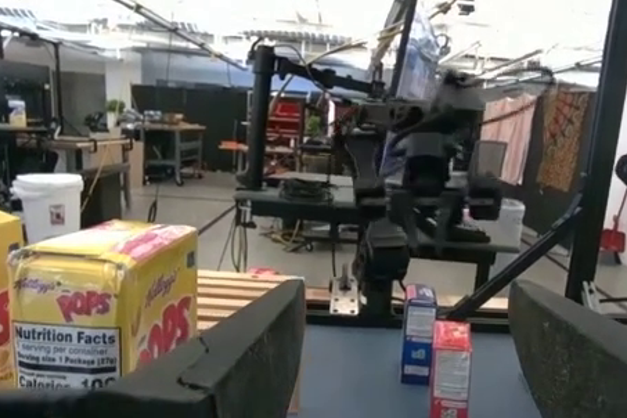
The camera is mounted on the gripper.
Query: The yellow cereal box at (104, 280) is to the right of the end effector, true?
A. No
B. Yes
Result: A
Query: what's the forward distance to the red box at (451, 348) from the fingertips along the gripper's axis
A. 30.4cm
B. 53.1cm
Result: A
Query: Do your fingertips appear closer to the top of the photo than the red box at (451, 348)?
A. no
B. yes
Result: B
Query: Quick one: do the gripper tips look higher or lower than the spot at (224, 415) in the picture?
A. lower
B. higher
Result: B
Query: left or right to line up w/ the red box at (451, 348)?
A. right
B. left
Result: A
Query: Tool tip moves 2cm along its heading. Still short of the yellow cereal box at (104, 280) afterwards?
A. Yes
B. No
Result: A
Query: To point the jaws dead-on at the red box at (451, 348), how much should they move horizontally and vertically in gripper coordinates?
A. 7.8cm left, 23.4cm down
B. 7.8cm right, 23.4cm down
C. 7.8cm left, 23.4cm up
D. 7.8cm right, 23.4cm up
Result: B
